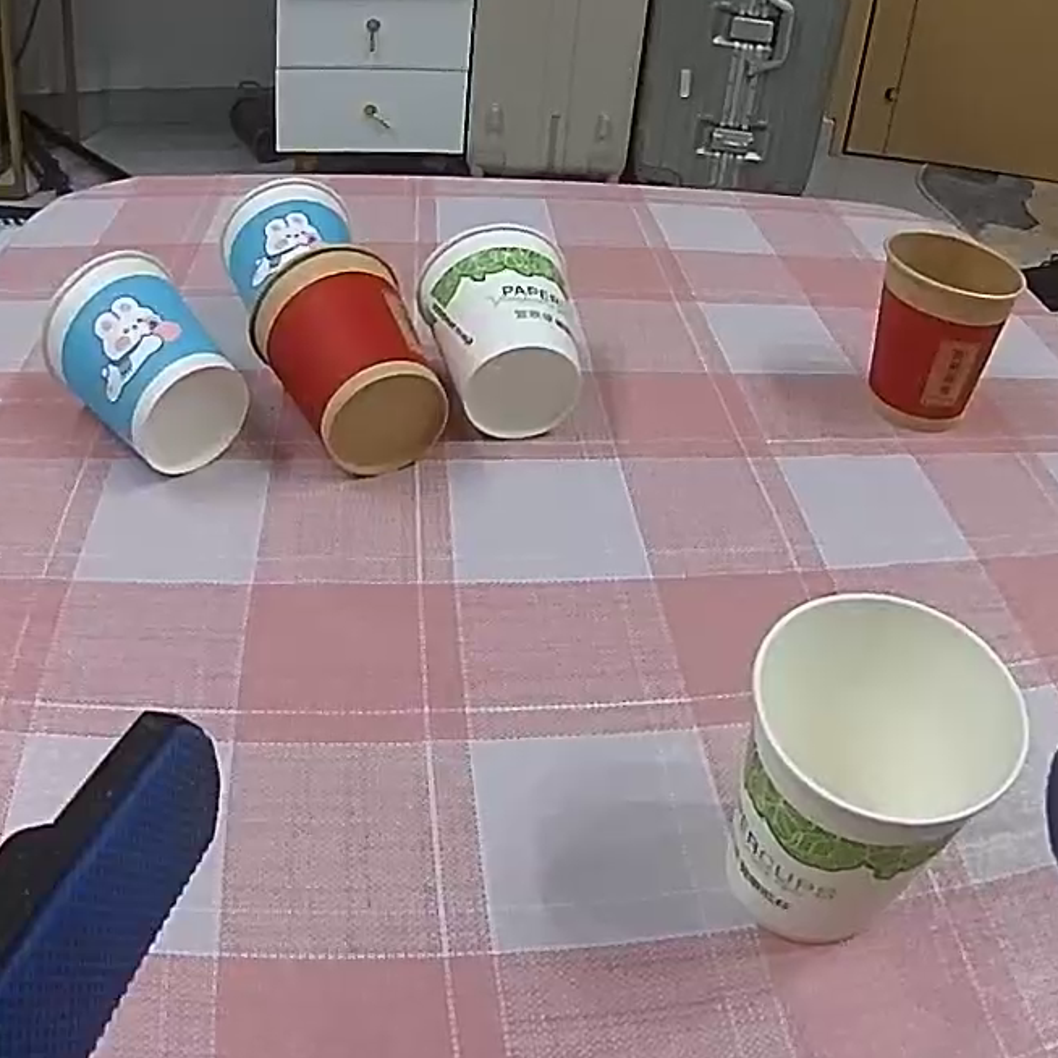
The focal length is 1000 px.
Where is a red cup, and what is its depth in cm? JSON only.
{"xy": [947, 298], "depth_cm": 45.5}
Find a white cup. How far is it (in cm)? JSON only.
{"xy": [893, 730], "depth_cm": 27.3}
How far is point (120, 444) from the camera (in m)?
0.410
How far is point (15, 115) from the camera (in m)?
1.616
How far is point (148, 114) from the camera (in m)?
2.050
